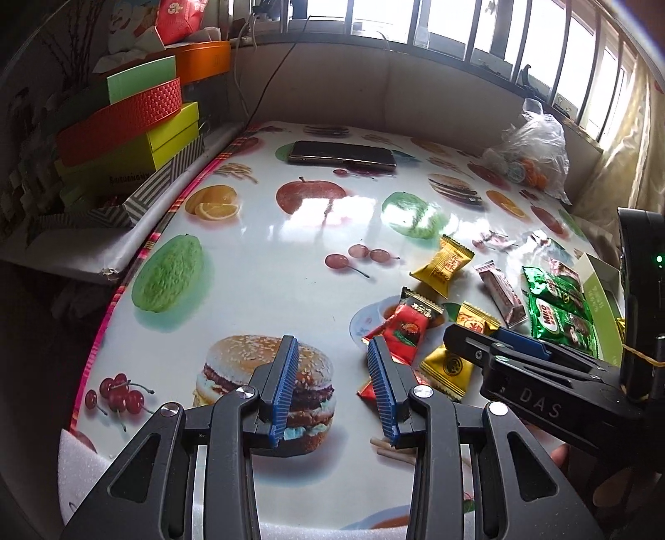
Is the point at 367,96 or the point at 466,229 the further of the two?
the point at 367,96

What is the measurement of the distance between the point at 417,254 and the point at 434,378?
12.9cm

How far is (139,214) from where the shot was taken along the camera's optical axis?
253 millimetres

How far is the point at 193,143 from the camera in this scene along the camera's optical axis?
34.0 cm

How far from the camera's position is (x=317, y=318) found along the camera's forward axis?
0.617 feet

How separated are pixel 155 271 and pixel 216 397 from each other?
135 mm

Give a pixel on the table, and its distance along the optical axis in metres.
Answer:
[249,257], 0.220 metres

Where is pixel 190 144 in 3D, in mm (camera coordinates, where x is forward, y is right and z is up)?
(332, -230, 220)

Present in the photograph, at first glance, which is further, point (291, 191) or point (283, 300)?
point (291, 191)

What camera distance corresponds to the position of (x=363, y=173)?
13.26 inches

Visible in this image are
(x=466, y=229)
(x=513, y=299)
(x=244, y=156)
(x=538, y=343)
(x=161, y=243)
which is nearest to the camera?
(x=538, y=343)

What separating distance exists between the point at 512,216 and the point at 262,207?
0.366 m

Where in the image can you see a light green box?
(599,290)

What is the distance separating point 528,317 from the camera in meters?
0.198

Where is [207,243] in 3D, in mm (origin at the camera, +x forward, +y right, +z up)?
(227, -120, 34)

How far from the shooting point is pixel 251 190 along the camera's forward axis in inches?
11.41

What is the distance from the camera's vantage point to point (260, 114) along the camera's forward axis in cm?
46.4

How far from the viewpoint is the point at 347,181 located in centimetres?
31.6

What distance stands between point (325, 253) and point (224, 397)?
0.172 meters
